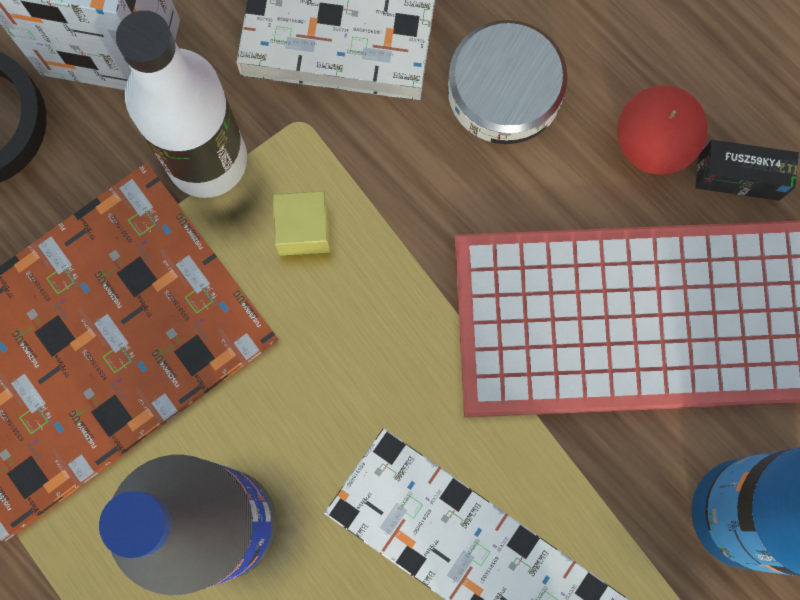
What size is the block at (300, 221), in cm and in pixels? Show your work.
Actual size ≈ 4.4 cm
Opposite edges: (299, 192), (303, 253)
Apparent size = sqrt((303 - 299)^2 + (253 - 192)^2) = 61 px
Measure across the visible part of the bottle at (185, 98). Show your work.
Actual size ≈ 5.8 cm
Opposite edges: (138, 128), (217, 78)
Apparent size = sqrt((217 - 138)^2 + (128 - 78)^2) = 93 px
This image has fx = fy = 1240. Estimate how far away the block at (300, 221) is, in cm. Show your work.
Distance = focal length * actual size / apparent size = 1240 * 4.4 / 61 = 89.4 cm
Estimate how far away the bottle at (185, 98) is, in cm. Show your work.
Distance = focal length * actual size / apparent size = 1240 * 5.8 / 93 = 77.3 cm
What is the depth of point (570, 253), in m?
0.877
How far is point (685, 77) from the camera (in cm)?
91.9
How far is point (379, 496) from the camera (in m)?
0.800
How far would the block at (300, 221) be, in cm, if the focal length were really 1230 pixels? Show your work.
Distance = focal length * actual size / apparent size = 1230 * 4.4 / 61 = 88.7 cm
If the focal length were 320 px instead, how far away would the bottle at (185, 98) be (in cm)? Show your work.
Distance = focal length * actual size / apparent size = 320 * 5.8 / 93 = 20.0 cm
